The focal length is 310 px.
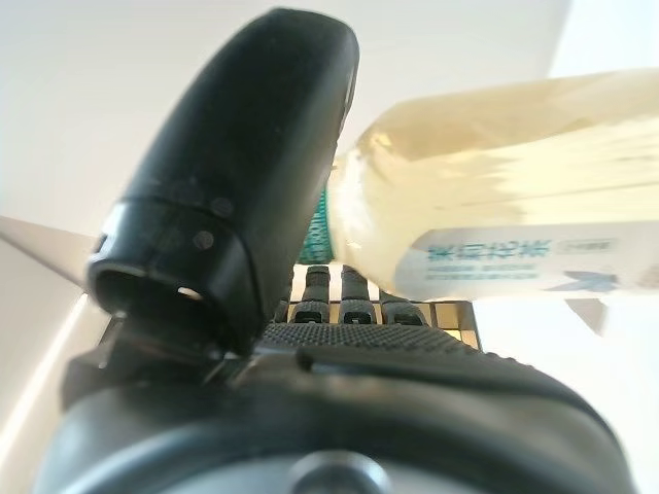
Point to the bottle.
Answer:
[494, 197]

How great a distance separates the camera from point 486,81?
252 millimetres

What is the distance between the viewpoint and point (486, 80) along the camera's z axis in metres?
0.252
